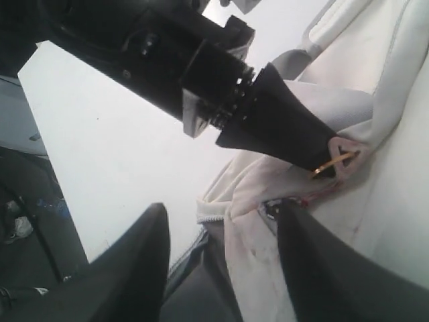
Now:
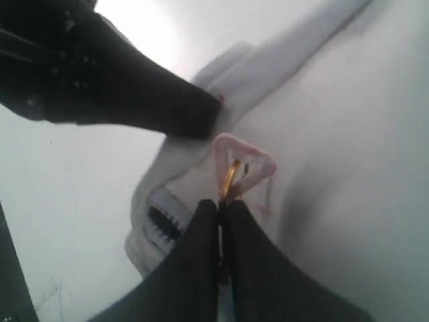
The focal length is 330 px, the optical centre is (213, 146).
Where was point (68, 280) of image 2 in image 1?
hidden
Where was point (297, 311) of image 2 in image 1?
on the gripper
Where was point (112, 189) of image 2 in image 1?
[156, 159]
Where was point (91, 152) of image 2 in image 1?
[135, 127]
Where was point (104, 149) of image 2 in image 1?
[147, 124]
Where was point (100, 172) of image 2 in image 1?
[144, 144]
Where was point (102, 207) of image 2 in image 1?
[147, 176]
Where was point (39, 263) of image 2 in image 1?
[92, 228]
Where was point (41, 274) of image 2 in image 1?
[94, 238]
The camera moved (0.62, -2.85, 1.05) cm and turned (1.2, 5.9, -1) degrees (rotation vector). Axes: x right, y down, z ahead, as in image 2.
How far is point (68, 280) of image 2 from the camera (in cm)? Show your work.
Match in image 1: hidden, so can't triangulate
Estimated depth ≈ 38.0 cm
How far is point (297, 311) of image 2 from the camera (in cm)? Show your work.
Match in image 1: it moves with the camera, so can't triangulate
Estimated depth ≈ 5.7 cm
